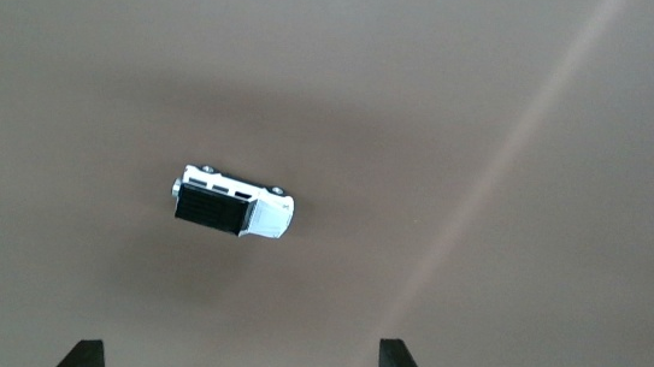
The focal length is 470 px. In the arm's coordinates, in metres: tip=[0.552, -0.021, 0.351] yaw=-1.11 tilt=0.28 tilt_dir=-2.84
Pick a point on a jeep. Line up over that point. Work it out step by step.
Jeep: pixel (235, 206)
Spot straight below the gripper: (276, 112)
Error right in the picture ≈ -0.042 m
Error up in the picture ≈ -0.090 m
Picture right, in the arm's axes = (cos(yaw), sin(yaw)) = (cos(-1.11), sin(-1.11)) = (0.445, -0.896)
Picture up, in the arm's axes = (-sin(yaw), cos(yaw)) = (0.896, 0.445)
Move = error right × picture right + error up × picture up = -0.042 × (0.445, -0.896) + (-0.090) × (0.896, 0.445) = (-0.099, -0.002) m
Goal = tip + move = (0.552, -0.021) + (-0.099, -0.002) = (0.453, -0.023) m
Distance to move = √((-0.099)² + (-0.002)²) = 0.099 m
Lined up already (within 0.02 m)? 0.099 ≥ 0.02, so no
